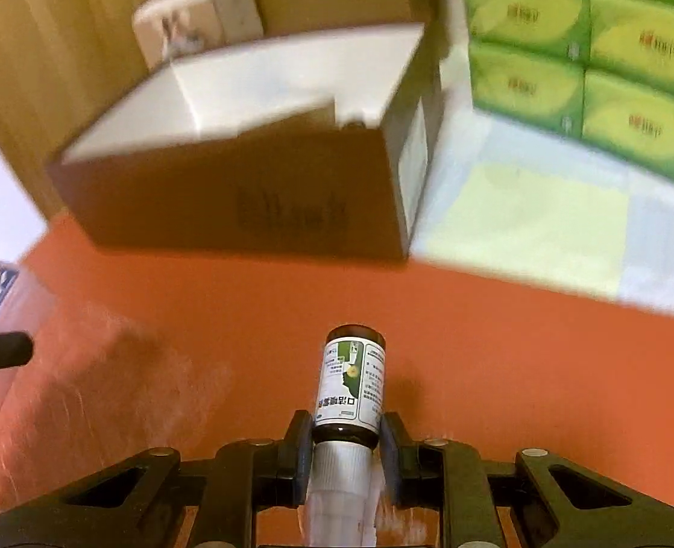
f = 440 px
Using depth, how far is the surface at x=620, y=229 from the surface at x=333, y=62 (centimeters)? Answer in JSON.

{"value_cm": 34.2}

I'd like the distance from the camera to the surface at x=530, y=44. (in centimeters) Answer in JSON.

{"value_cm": 36.0}

Work out whether the surface at x=144, y=254 or the surface at x=620, y=229 is the more distant one. Answer in JSON.

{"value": "surface at x=144, y=254"}

Would the surface at x=91, y=47 be farther from the viewpoint than the surface at x=500, y=333? Answer in JSON.

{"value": true}

Okay, the surface at x=333, y=62 versus the surface at x=407, y=331: which one's closer to the camera? Answer in JSON.

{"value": "surface at x=407, y=331"}

